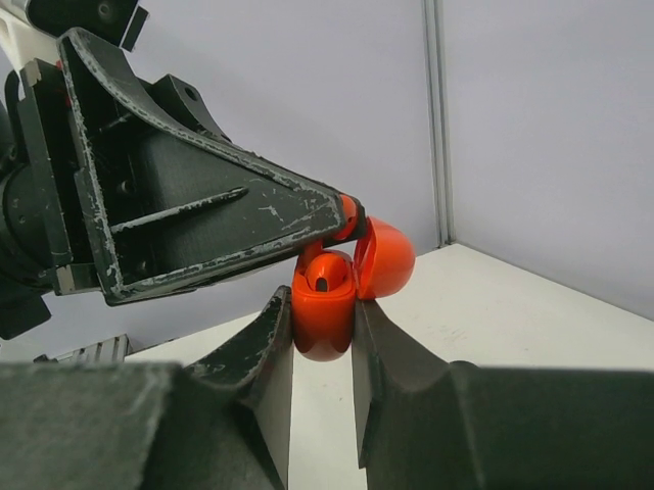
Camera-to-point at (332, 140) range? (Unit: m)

0.791 meters

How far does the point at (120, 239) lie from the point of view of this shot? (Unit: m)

0.137 meters

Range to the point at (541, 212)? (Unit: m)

0.695 meters

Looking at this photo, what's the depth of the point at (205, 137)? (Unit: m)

0.141 meters

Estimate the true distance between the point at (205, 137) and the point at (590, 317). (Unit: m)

0.622 meters

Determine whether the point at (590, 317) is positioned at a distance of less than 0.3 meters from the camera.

no

